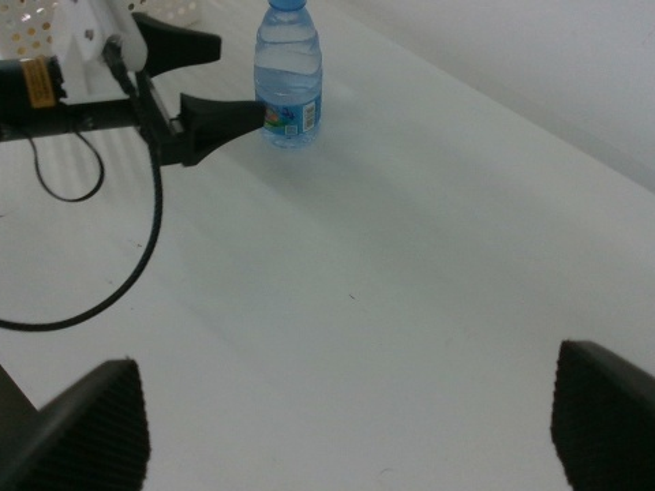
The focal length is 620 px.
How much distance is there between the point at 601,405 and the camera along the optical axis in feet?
0.330

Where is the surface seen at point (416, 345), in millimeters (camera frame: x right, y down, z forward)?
(72, 81, 498)

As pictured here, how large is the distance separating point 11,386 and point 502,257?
0.417m

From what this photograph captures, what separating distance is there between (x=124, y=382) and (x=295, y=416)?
1.178 ft

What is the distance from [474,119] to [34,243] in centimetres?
44.9

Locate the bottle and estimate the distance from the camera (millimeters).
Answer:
[288,75], 556 millimeters

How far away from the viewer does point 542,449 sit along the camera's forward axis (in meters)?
0.458

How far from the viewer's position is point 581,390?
10.8cm

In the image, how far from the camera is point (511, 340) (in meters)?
0.509

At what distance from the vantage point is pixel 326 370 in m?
0.479

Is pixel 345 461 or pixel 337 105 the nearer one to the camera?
pixel 345 461

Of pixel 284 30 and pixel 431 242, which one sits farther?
pixel 431 242

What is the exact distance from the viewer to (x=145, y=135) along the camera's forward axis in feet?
1.411

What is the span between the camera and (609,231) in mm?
588

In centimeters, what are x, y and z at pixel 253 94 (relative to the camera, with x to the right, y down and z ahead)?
(-7.8, -15.9, 64.9)

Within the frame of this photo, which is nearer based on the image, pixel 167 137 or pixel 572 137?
pixel 167 137

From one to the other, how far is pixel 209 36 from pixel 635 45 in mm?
418

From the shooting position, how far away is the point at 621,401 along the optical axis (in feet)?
0.317
